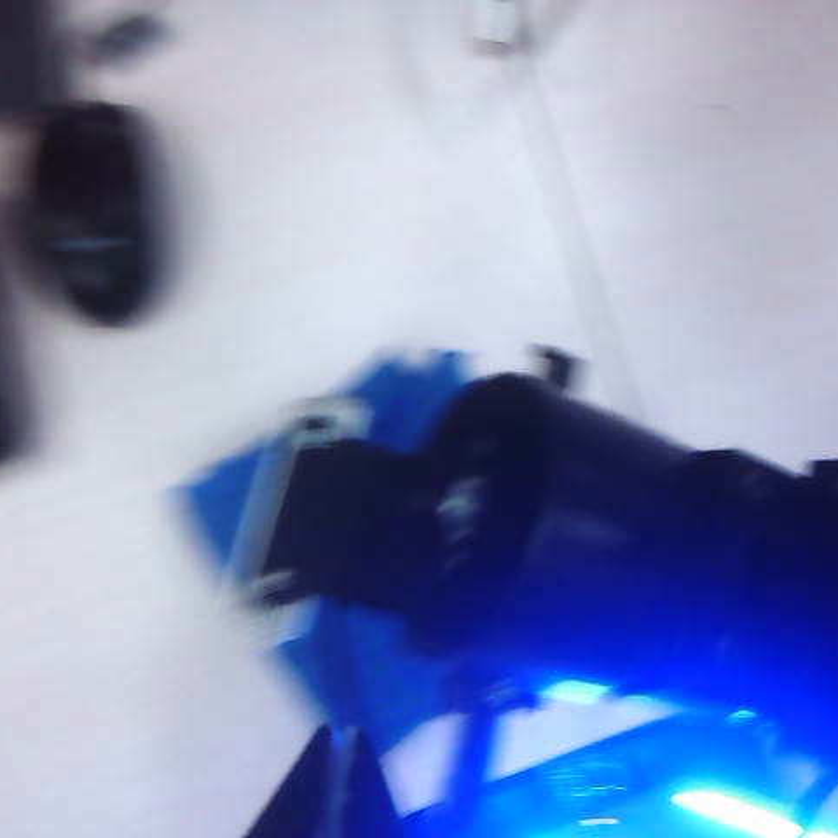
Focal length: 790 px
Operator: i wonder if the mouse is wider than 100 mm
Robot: No
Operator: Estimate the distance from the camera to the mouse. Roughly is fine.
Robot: 362 mm
